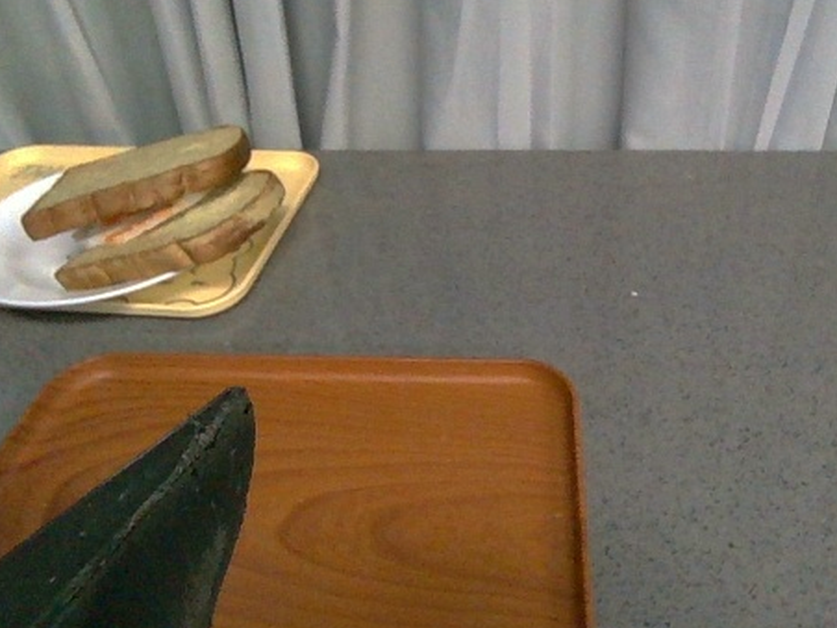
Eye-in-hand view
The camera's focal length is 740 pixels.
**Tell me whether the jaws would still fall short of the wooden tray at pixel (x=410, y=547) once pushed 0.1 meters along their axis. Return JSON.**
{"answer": true}

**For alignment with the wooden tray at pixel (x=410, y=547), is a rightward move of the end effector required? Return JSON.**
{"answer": false}

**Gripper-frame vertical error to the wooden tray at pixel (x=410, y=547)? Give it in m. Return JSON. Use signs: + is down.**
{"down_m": 0.227}

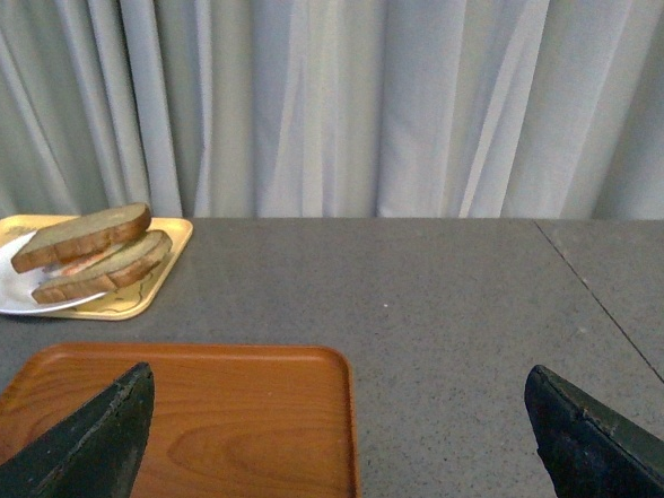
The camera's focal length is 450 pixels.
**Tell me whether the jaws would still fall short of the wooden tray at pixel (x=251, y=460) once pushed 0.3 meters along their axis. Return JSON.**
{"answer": false}

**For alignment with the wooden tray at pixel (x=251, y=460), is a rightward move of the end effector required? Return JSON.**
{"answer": false}

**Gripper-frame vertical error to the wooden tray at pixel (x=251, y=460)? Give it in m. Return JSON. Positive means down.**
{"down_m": 0.226}

